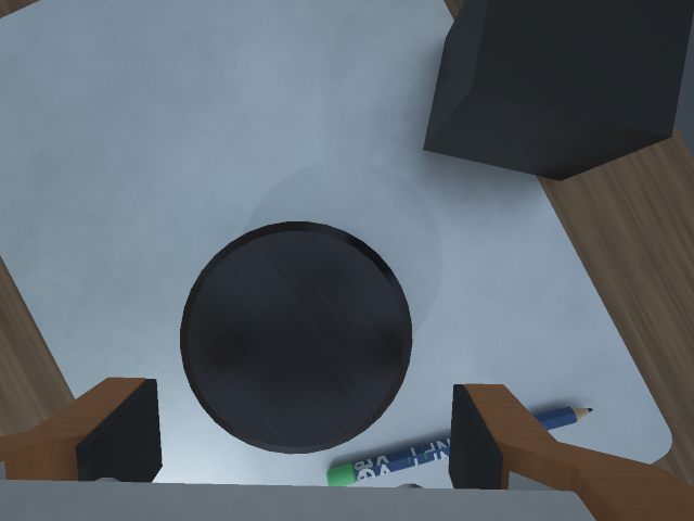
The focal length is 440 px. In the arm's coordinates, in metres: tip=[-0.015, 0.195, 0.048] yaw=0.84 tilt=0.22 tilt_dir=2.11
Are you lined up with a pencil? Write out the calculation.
Pencil: at (432, 452)
Where the gripper would land: (310, 372)
Gap right in the picture ~ 0.051 m
Gap up in the picture ~ -0.039 m
Picture right, in the arm's axes = (cos(yaw), sin(yaw)) = (cos(0.84), sin(0.84)) = (0.667, 0.745)
Picture up, in the arm's axes = (-sin(yaw), cos(yaw)) = (-0.745, 0.667)
Move = gap right * picture right + gap up * picture up = 0.051 * (0.667, 0.745) + (-0.039) * (-0.745, 0.667) = (0.063, 0.012) m
Goal = tip + move = (-0.015, 0.195) + (0.063, 0.012) = (0.048, 0.207) m
Distance to move = sqrt(0.063**2 + 0.012**2) = 0.064 m
Lined up (within 0.02 m)? 0.064 >= 0.02, so no
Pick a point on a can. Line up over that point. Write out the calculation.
Can: at (296, 338)
Where the gripper would land: (310, 372)
Gap right in the picture ~ -0.006 m
Gap up in the picture ~ 0.012 m
Picture right, in the arm's axes = (cos(yaw), sin(yaw)) = (cos(0.84), sin(0.84)) = (0.667, 0.745)
Picture up, in the arm's axes = (-sin(yaw), cos(yaw)) = (-0.745, 0.667)
Move = gap right * picture right + gap up * picture up = -0.006 * (0.667, 0.745) + 0.012 * (-0.745, 0.667) = (-0.013, 0.004) m
Goal = tip + move = (-0.015, 0.195) + (-0.013, 0.004) = (-0.028, 0.199) m
Distance to move = sqrt((-0.013)**2 + 0.004**2) = 0.014 m
Lined up to begin with (within 0.02 m)? 0.014 < 0.02, so yes
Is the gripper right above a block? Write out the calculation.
Block: at (558, 81)
Where the gripper would land: (310, 372)
Gap right in the picture ~ 0.075 m
Gap up in the picture ~ 0.096 m
Picture right, in the arm's axes = (cos(yaw), sin(yaw)) = (cos(0.84), sin(0.84)) = (0.667, 0.745)
Picture up, in the arm's axes = (-sin(yaw), cos(yaw)) = (-0.745, 0.667)
Move = gap right * picture right + gap up * picture up = 0.075 * (0.667, 0.745) + 0.096 * (-0.745, 0.667) = (-0.021, 0.120) m
Goal = tip + move = (-0.015, 0.195) + (-0.021, 0.120) = (-0.036, 0.315) m
Distance to move = sqrt((-0.021)**2 + 0.120**2) = 0.122 m
Lined up (within 0.02 m)? 0.122 >= 0.02, so no
